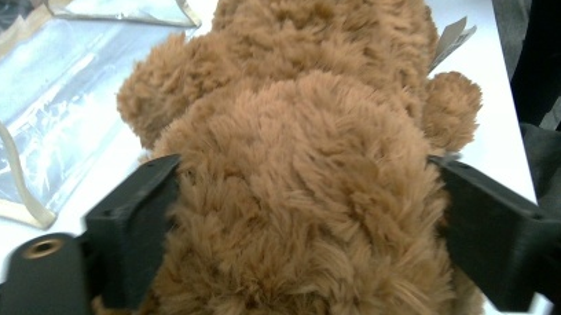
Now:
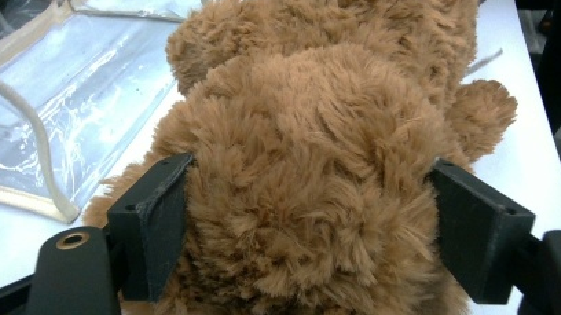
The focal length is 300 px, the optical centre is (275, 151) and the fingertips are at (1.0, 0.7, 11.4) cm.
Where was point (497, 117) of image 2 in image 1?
[468, 105]
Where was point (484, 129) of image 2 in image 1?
[461, 119]
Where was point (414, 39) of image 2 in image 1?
[376, 46]
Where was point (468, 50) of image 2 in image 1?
[427, 44]
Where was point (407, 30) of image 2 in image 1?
[368, 39]
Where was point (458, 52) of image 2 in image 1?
[419, 50]
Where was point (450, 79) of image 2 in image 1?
[419, 77]
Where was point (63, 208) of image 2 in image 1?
[37, 214]
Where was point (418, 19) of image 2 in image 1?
[375, 26]
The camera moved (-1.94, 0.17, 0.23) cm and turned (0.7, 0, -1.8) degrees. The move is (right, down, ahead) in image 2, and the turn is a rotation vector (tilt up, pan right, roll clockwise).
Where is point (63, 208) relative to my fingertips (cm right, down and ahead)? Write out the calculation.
Match in image 1: (37, 214)
Lens distortion: small
With the camera's turn undone = (37, 214) rotated by (-0.7, 0, 1.8) degrees = (34, 210)
Shift in x = 34 - 63 = -29 px
Pixels from centre = 34 - 275 = -241 px
Depth = (focal length * move right - pixels from centre * move ahead) / shift = (300 * (-1.94) - (-241) * 0.23) / (-29) = (-582 - (-55.43)) / (-29) = -526.57 / (-29) = 18.2 cm
Right of the camera = (x - centre x) * depth / focal length = (63 - 275) * 18.2 / 300 = -12.9 cm
Down from the camera = (y - centre y) * depth / focal length = (208 - 151) * 18.2 / 300 = 3.5 cm
Offset = (right, down, depth) - fingertips = (-12.9, 3.5, 18.2) - (1.0, 0.7, 11.4) = (-13.9, 2.8, 6.8) cm
Would the fingertips close on that exact spot? no
